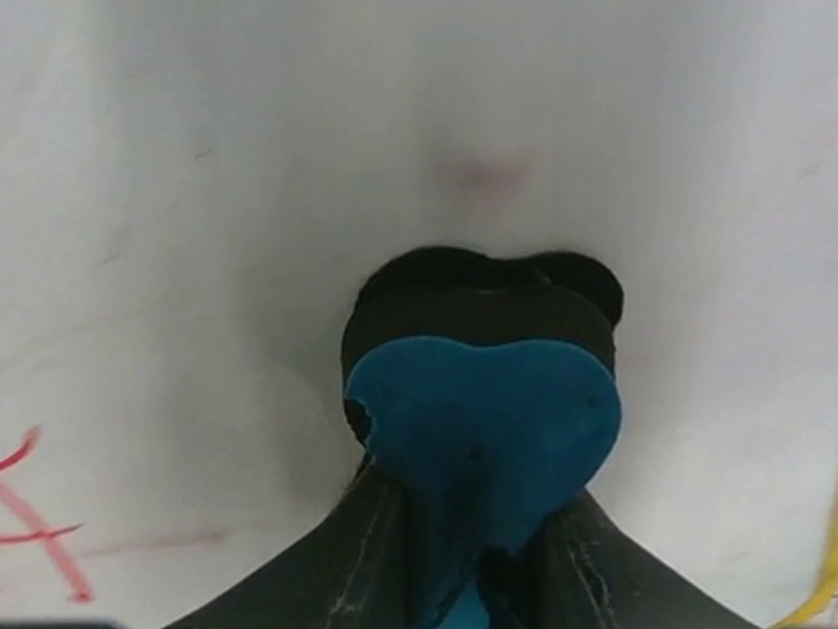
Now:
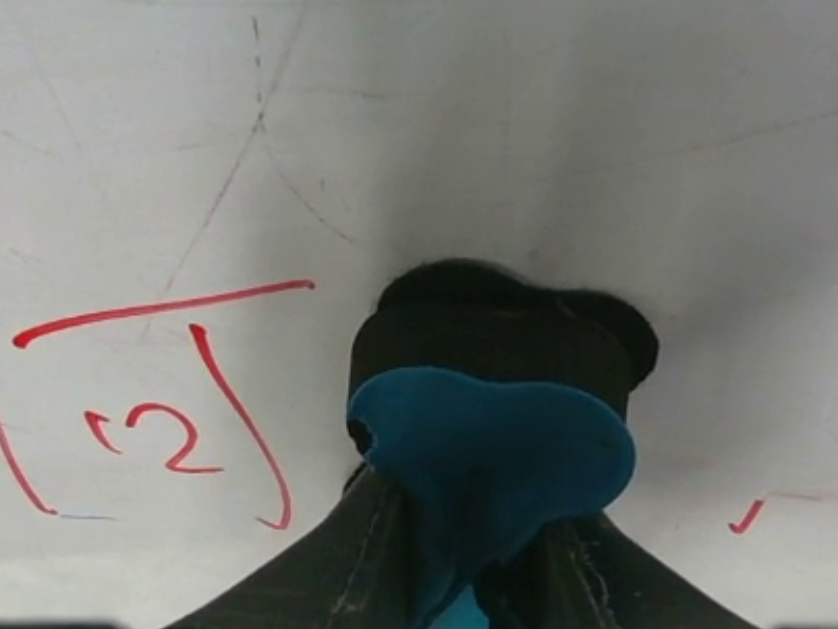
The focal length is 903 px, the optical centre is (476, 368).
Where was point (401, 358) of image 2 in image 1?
moved
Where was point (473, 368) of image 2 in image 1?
moved
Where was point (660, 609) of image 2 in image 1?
on the gripper
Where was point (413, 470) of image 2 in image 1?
on the gripper
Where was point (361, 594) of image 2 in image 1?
on the gripper
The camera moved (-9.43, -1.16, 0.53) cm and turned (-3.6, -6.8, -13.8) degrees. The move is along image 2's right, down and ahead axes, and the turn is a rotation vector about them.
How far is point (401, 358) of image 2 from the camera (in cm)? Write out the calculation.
In image 1: it moved, so can't triangulate
Depth by eye ≈ 11.1 cm
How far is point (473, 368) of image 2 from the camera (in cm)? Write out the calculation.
In image 1: it moved, so can't triangulate
Depth by eye ≈ 10.9 cm
